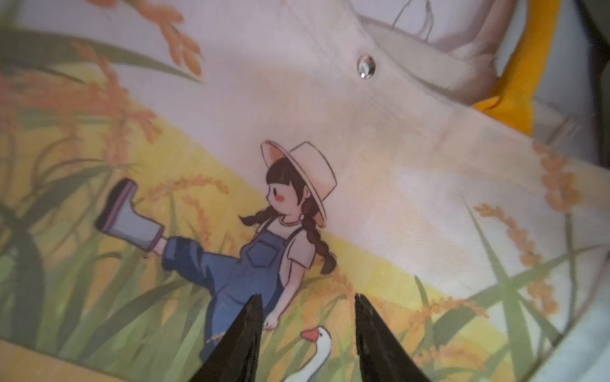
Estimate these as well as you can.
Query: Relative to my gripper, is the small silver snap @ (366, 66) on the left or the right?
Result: Right
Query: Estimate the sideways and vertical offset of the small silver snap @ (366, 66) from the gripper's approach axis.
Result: Right 1.3 inches; up 3.6 inches
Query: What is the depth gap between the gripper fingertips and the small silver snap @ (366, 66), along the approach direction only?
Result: 2.7 inches
